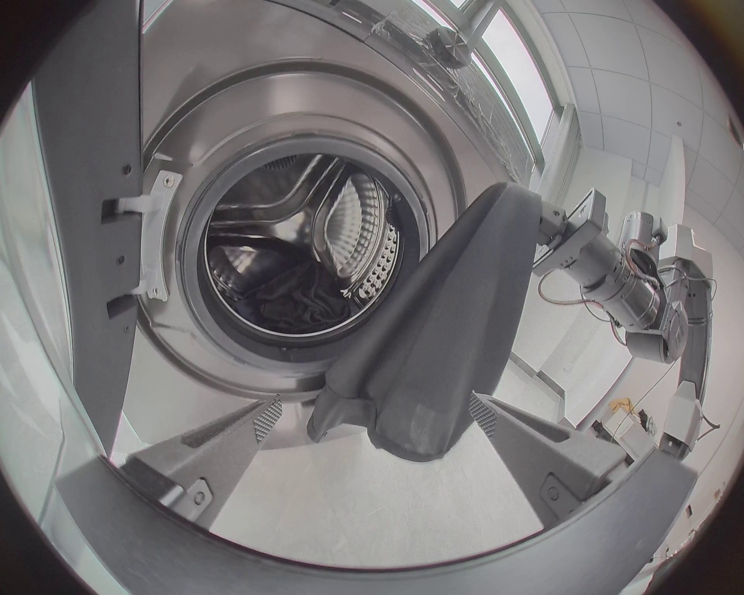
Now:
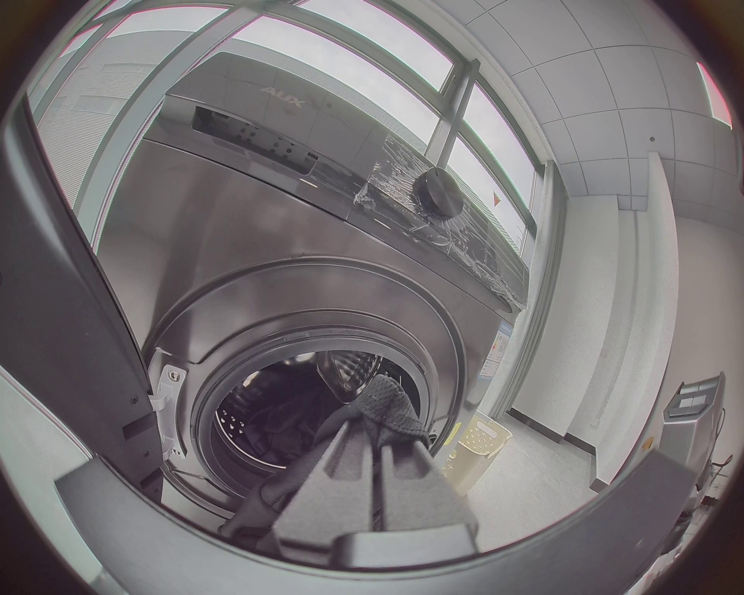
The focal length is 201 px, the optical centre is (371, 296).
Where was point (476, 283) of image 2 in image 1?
[482, 139]
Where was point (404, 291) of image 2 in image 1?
[412, 118]
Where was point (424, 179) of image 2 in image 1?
[437, 33]
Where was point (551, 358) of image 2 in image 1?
[538, 295]
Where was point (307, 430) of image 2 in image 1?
[301, 299]
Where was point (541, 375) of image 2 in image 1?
[526, 310]
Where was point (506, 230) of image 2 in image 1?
hidden
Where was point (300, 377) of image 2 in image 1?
[294, 255]
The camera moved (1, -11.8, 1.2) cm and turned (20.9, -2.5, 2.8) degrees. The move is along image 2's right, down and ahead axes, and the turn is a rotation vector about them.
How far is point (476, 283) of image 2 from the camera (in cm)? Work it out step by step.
In image 1: (482, 139)
Lens distortion: too large to triangulate
Depth ~ 25.7 cm
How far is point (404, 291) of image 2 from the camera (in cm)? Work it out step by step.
In image 1: (412, 118)
Lens distortion: too large to triangulate
Depth ~ 21.8 cm
